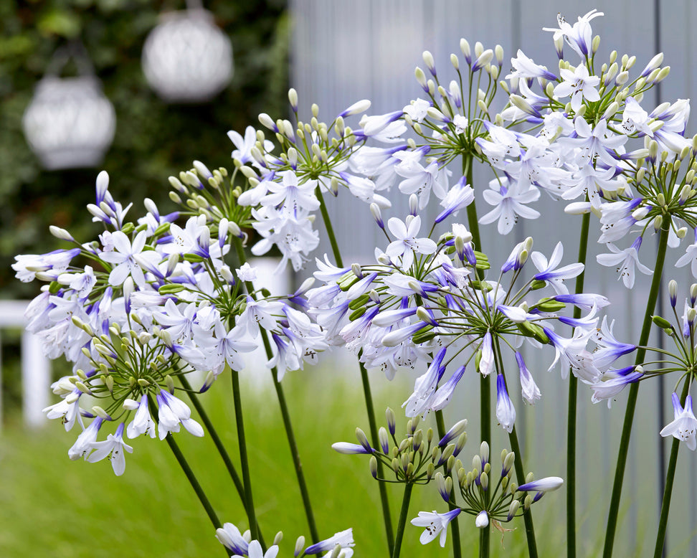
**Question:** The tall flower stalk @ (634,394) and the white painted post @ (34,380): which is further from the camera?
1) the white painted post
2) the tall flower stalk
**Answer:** 1) the white painted post

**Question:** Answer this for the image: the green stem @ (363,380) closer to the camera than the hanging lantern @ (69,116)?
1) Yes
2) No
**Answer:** 1) Yes

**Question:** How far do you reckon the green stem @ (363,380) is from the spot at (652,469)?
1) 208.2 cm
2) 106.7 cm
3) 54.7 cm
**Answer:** 3) 54.7 cm

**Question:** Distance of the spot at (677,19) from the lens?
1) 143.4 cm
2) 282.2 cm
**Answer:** 1) 143.4 cm

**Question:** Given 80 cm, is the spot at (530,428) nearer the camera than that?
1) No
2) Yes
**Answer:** 1) No

